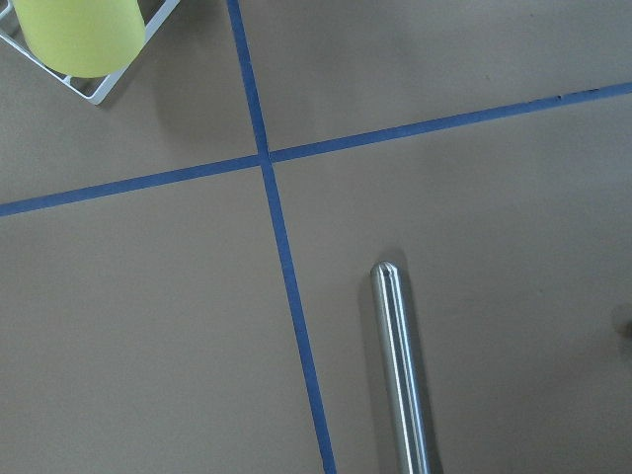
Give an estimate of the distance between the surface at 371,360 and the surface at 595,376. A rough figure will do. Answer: Approx. 0.19 meters.
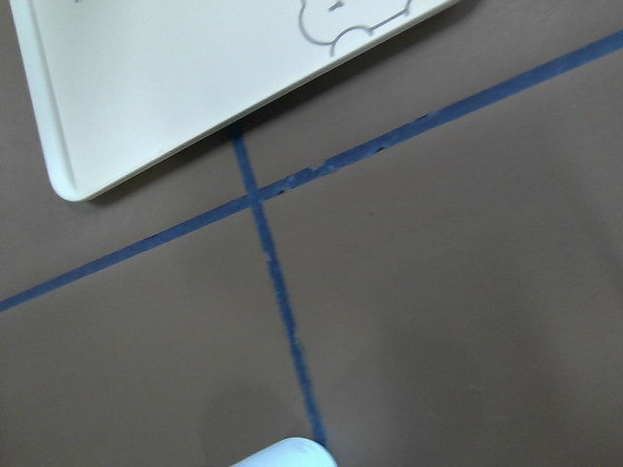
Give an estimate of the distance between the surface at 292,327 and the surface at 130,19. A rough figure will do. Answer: Approx. 0.29 meters.
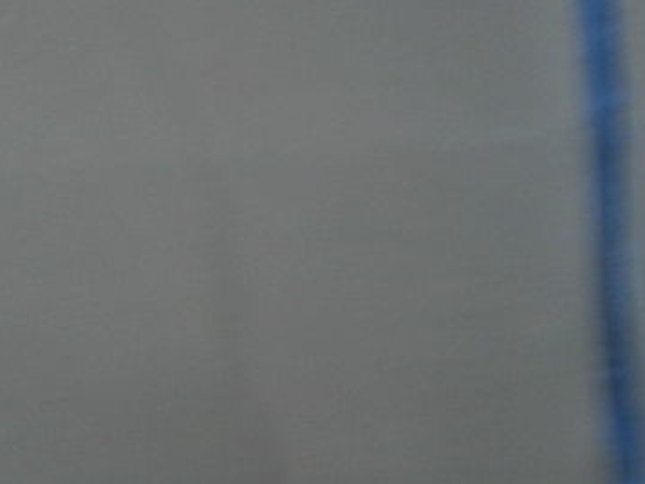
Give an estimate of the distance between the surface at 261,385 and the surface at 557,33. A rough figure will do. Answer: Approx. 0.11 meters.
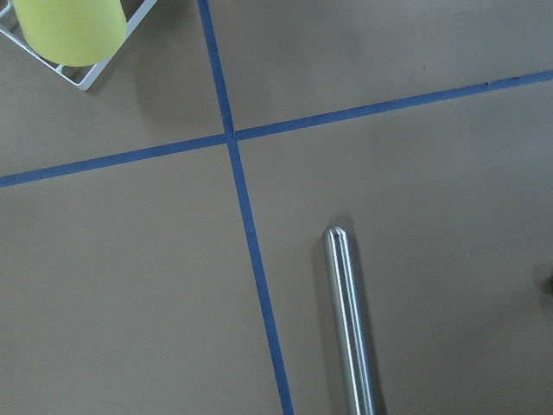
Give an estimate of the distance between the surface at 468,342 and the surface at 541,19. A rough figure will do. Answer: Approx. 0.34 meters.
